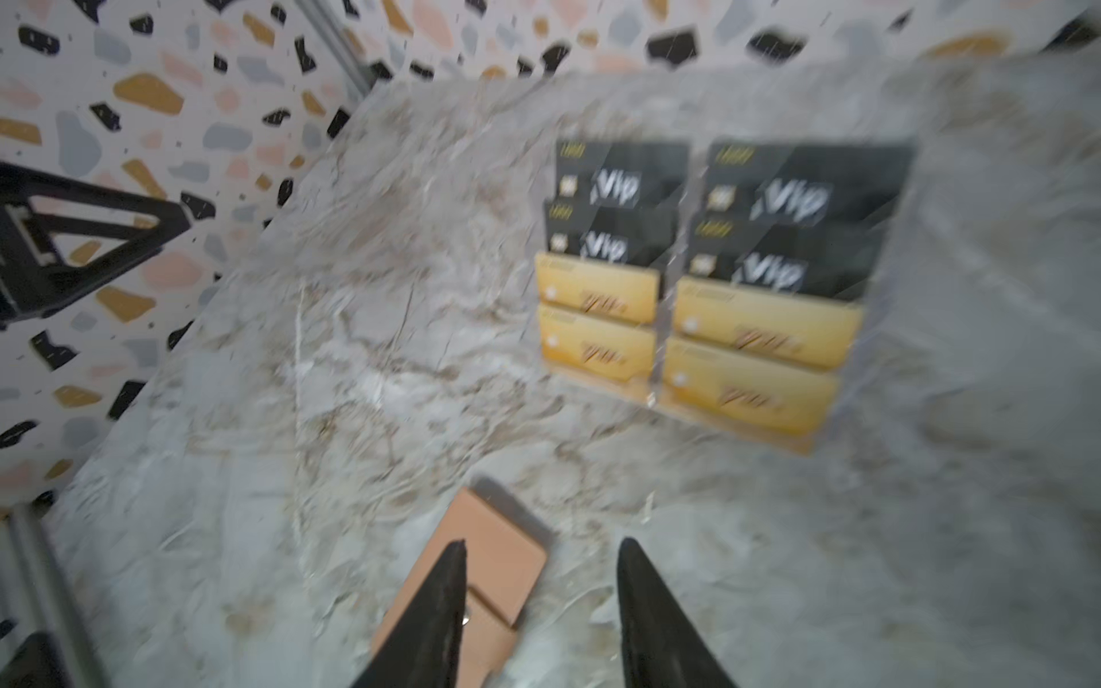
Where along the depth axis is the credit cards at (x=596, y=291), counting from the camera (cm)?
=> 25.2
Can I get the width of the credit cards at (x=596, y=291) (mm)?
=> 33
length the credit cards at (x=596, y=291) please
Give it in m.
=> 0.084
